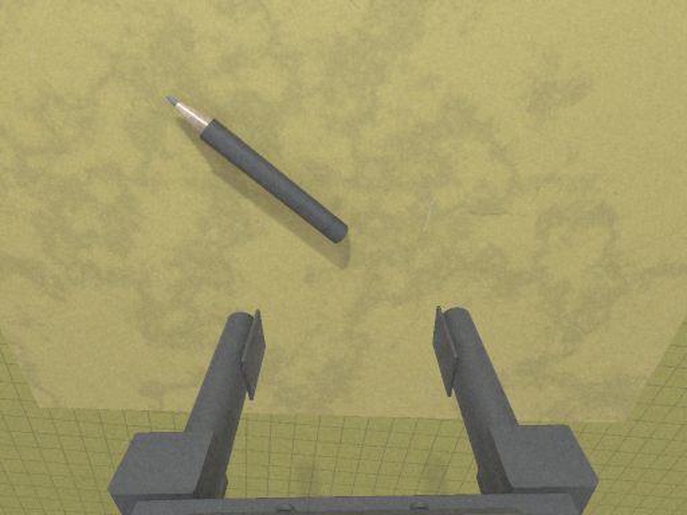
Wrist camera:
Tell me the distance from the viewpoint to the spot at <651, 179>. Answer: about 23.9 centimetres
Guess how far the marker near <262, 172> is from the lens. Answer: about 22.4 centimetres
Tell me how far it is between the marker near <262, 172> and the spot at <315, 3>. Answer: about 8.9 centimetres
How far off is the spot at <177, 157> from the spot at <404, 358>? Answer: about 21.6 centimetres
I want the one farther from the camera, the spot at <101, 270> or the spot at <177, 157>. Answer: the spot at <101, 270>
